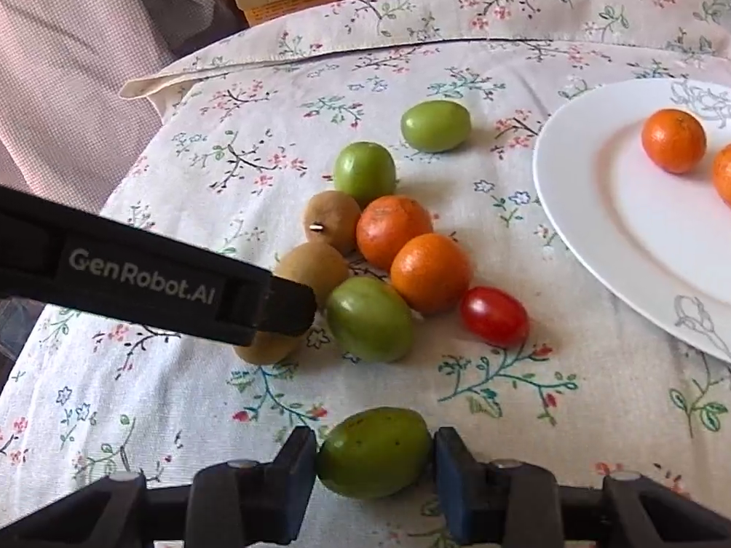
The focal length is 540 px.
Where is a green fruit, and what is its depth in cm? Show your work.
Position in the image: (371, 453)
Opposite edges: (374, 408), (374, 499)
Size in pixels = 499 - 408 = 91 px
Real size ≈ 2.4 cm
Depth = focal length * real size / size in pixels = 540 * 2.4 / 91 = 14.2 cm
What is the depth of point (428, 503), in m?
0.167
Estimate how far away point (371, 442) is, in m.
0.135
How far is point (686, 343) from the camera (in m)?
0.163
